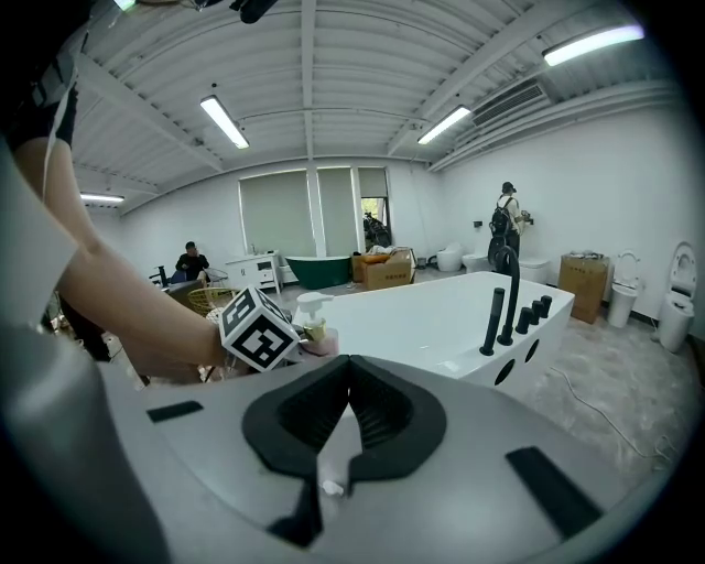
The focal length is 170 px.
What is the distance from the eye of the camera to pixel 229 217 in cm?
310.5

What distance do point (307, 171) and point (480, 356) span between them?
13.219 feet

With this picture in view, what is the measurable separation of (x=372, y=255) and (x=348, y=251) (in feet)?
4.12

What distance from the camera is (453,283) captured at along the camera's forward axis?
1.05 meters

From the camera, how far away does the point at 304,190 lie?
3.34 m

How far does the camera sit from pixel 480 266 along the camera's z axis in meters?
2.55

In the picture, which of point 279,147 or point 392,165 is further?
point 392,165

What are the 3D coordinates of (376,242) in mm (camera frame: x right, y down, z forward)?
(530, -743, 3621)

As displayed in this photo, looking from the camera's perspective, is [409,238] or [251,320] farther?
[409,238]

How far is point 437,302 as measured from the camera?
869mm

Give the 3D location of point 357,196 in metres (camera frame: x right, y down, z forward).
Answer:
(0.118, -1.821, 3.577)

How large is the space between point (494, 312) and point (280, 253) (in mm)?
3822

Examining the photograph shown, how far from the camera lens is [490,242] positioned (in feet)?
7.01

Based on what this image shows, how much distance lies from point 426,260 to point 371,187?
2.25m

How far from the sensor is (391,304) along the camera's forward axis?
2.918ft

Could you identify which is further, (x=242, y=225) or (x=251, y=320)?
(x=242, y=225)

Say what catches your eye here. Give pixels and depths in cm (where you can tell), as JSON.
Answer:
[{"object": "bathtub", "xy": [441, 318], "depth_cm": 77.1}, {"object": "bottle", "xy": [313, 321]}]

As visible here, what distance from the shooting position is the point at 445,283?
105.8 cm
